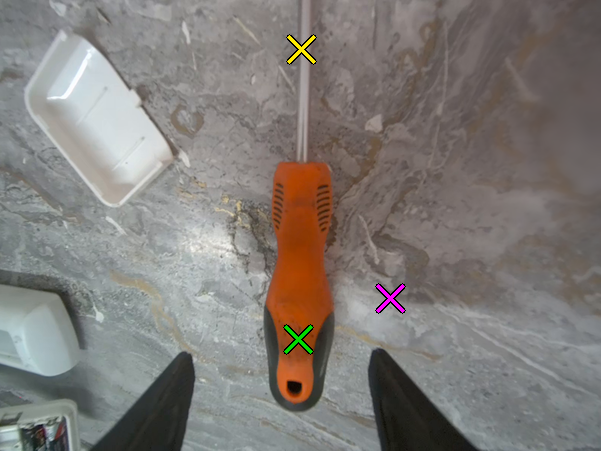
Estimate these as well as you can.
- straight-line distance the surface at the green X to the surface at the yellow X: 9.9 centimetres
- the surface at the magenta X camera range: 12.0 centimetres
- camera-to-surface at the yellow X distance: 8.8 centimetres
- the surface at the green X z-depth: 9.8 centimetres
